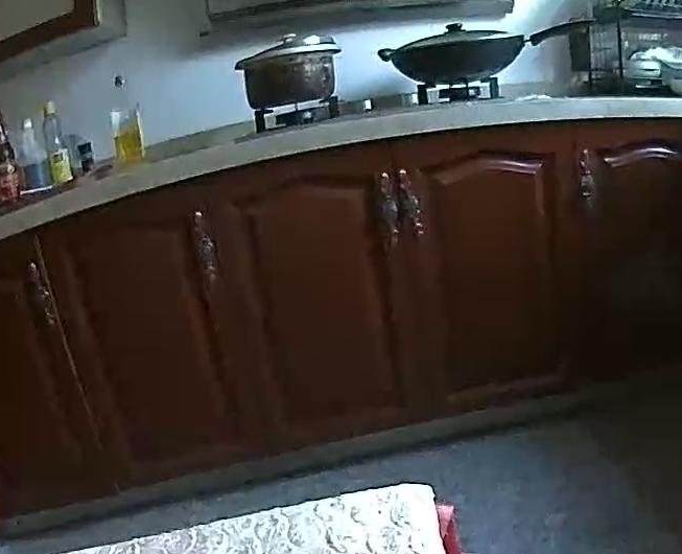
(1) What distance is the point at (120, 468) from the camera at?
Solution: approximately 1.51 m
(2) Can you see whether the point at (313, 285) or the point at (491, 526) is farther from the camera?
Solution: the point at (313, 285)
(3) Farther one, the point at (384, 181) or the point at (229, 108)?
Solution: the point at (229, 108)
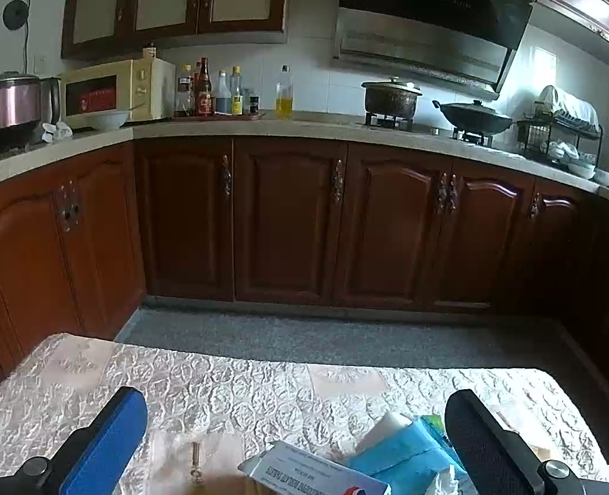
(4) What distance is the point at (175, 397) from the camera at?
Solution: approximately 0.38 m
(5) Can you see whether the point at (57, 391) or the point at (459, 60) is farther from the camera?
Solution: the point at (459, 60)
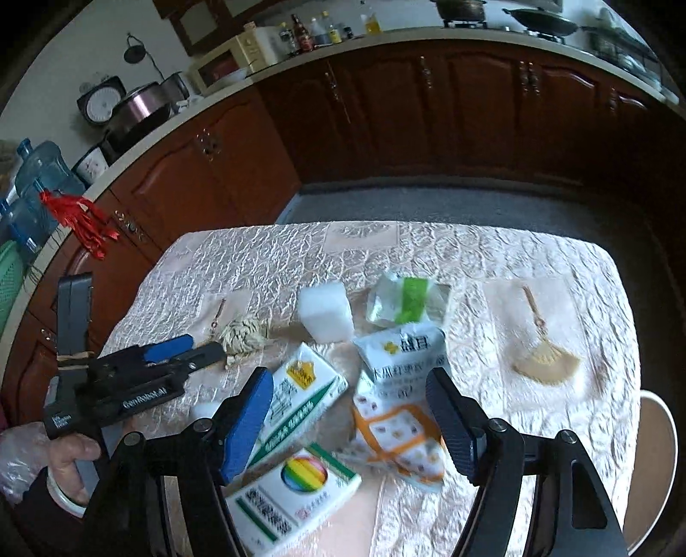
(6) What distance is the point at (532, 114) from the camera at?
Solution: approximately 0.67 m
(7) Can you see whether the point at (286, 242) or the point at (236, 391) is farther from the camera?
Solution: the point at (286, 242)
